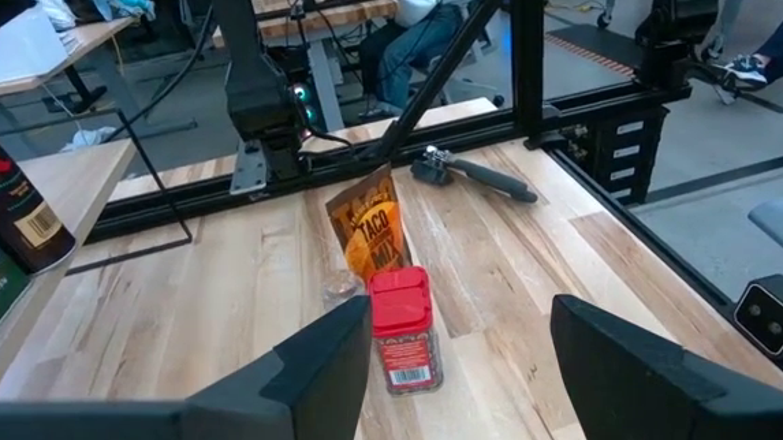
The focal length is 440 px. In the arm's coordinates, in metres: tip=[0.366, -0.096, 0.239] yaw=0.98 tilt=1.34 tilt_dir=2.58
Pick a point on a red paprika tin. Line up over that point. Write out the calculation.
Red paprika tin: pixel (405, 338)
Spot straight below the gripper: below the image
Gap right in the image ≈ -0.049 m
Gap up in the image ≈ 0.144 m
Image right, in the arm's axes = (cos(yaw), sin(yaw)) = (cos(0.98), sin(0.98)) = (0.557, 0.830)
Image up, in the arm's axes = (-sin(yaw), cos(yaw)) = (-0.830, 0.557)
Move = gap right × image right + gap up × image up = -0.049 × (0.557, 0.830) + 0.144 × (-0.830, 0.557) = (-0.147, 0.040) m
Goal = tip + move = (0.366, -0.096) + (-0.147, 0.040) = (0.219, -0.056) m
Distance to move = √((-0.147)² + 0.040²) = 0.152 m
Lined up already (within 0.02 m)? 0.152 ≥ 0.02, so no
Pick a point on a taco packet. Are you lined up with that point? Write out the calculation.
Taco packet: pixel (362, 209)
Spot straight below the gripper: below the image
Gap right in the image ≈ -0.078 m
Gap up in the image ≈ 0.240 m
Image right, in the arm's axes = (cos(yaw), sin(yaw)) = (cos(0.98), sin(0.98)) = (0.557, 0.830)
Image up, in the arm's axes = (-sin(yaw), cos(yaw)) = (-0.830, 0.557)
Move = gap right × image right + gap up × image up = -0.078 × (0.557, 0.830) + 0.240 × (-0.830, 0.557) = (-0.243, 0.069) m
Goal = tip + move = (0.366, -0.096) + (-0.243, 0.069) = (0.123, -0.027) m
Distance to move = √((-0.243)² + 0.069²) = 0.253 m
Lined up (within 0.02 m)? 0.253 ≥ 0.02, so no
